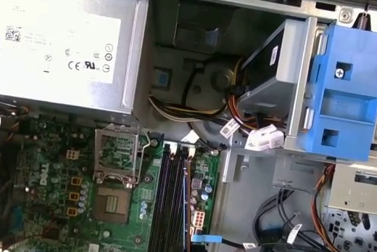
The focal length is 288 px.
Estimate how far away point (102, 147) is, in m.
0.34
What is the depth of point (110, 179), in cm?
33.8
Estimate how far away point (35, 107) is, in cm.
27.2
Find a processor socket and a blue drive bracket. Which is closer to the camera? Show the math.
Processor socket: at (110, 206), depth ≈ 34.1 cm
Blue drive bracket: at (345, 85), depth ≈ 18.2 cm
Comparison: 18.2 < 34.1
Answer: blue drive bracket
